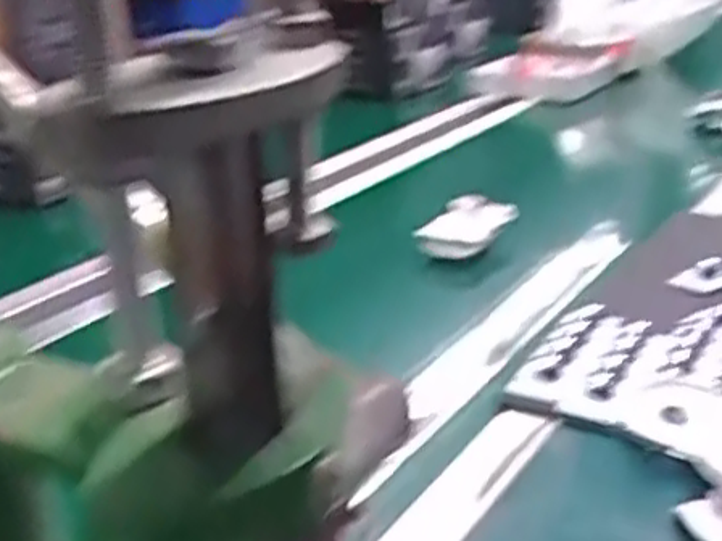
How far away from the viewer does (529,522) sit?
0.570m

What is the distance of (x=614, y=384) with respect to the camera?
694 mm

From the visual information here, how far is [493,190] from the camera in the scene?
1947mm

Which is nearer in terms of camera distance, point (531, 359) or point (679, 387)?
point (679, 387)

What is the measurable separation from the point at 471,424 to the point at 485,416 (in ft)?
0.040

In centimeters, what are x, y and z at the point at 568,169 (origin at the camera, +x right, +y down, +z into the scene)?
(41.5, -20.2, 187.4)

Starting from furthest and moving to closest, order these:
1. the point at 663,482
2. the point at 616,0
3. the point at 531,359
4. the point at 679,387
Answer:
the point at 616,0, the point at 531,359, the point at 679,387, the point at 663,482

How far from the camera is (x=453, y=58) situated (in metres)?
1.558

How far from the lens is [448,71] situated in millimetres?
1618

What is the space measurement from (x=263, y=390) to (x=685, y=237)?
0.820m

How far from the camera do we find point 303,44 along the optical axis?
0.189m

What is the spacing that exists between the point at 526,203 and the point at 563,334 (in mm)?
1265

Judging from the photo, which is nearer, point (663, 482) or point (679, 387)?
point (663, 482)

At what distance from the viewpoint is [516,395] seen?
2.303 feet

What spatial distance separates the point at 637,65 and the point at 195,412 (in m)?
1.595

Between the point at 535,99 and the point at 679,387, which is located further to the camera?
the point at 535,99

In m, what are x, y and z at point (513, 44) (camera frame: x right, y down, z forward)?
(0.255, -0.380, 1.573)

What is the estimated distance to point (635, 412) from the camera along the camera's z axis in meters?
0.650

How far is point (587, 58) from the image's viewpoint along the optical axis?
155.7cm

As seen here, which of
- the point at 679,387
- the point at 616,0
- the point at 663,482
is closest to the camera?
the point at 663,482

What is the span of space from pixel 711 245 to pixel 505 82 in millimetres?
705

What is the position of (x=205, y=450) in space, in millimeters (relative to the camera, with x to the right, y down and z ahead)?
(-32, 37, 197)

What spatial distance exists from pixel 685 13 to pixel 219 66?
1.469 meters
